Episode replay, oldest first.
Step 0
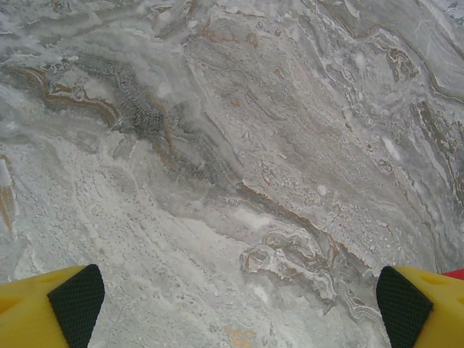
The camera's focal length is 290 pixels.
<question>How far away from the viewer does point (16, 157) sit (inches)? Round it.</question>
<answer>~8 in.</answer>
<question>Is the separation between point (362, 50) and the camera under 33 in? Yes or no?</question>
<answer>Yes.</answer>
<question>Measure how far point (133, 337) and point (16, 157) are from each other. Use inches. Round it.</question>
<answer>~6 in.</answer>
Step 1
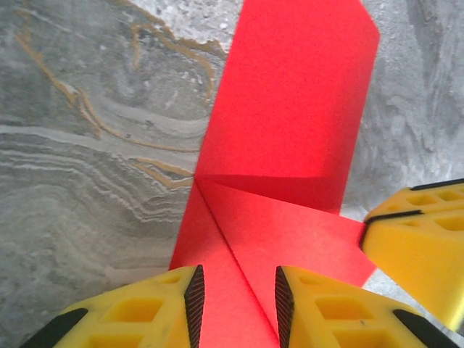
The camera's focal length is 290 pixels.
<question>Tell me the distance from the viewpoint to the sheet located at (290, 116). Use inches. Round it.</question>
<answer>~5 in.</answer>
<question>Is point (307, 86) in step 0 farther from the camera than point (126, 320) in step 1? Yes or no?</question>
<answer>Yes.</answer>
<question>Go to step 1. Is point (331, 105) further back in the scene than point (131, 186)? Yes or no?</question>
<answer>Yes.</answer>
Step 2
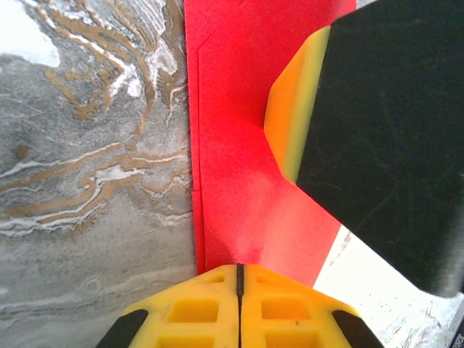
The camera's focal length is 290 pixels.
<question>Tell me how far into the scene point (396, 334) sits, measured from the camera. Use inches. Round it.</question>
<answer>~8 in.</answer>
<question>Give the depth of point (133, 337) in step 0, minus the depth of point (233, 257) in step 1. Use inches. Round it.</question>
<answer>4 in.</answer>
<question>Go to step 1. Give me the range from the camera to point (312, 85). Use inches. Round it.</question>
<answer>~5 in.</answer>
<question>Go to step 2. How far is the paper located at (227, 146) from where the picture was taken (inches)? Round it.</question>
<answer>~3 in.</answer>
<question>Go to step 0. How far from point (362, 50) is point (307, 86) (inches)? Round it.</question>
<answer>~4 in.</answer>
